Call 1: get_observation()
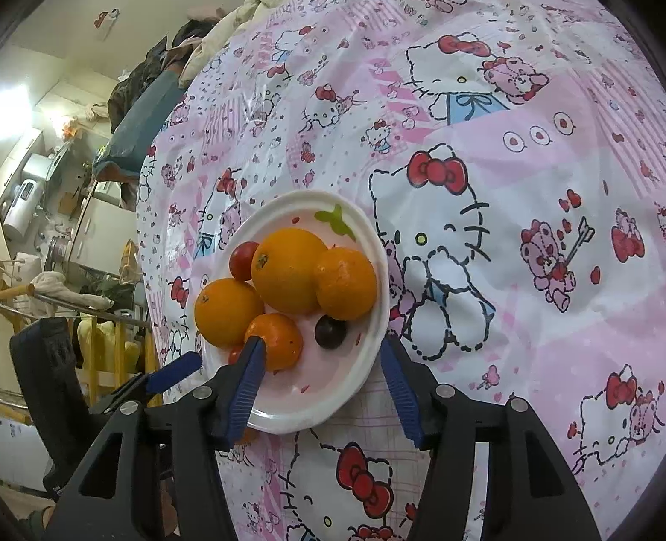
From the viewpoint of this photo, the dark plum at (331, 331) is 17 cm away.
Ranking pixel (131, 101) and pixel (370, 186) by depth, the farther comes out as pixel (131, 101).
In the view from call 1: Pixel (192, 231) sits 34 cm from the camera.
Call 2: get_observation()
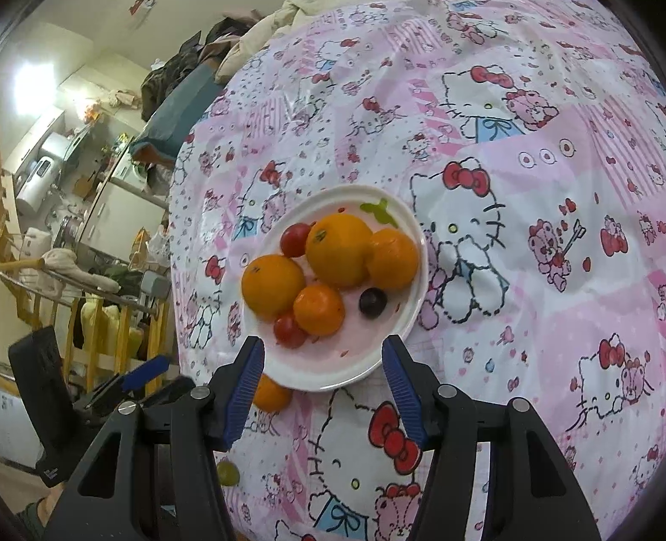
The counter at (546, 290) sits 14 cm from the camera.
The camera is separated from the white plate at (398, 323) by 18 cm.
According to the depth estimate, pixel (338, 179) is 28 cm from the camera.
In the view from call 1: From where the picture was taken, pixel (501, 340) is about 11 cm away.
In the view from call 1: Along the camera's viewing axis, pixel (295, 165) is 24 cm out.
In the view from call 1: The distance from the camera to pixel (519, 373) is 10 cm.
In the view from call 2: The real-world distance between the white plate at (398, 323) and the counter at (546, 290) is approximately 11 cm.
